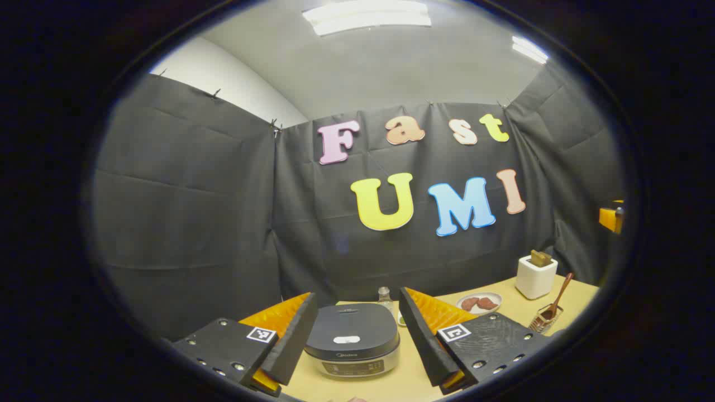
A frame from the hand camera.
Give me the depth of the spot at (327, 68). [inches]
71.2 in
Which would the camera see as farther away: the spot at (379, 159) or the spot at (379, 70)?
The spot at (379, 70)
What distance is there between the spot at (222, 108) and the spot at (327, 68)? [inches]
71.1 in
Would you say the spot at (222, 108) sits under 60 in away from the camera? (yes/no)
Yes
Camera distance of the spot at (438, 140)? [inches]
39.2 in
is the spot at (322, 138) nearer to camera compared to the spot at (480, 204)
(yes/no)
No
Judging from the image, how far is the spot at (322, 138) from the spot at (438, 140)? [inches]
30.9 in
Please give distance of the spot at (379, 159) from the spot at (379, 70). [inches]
78.2 in
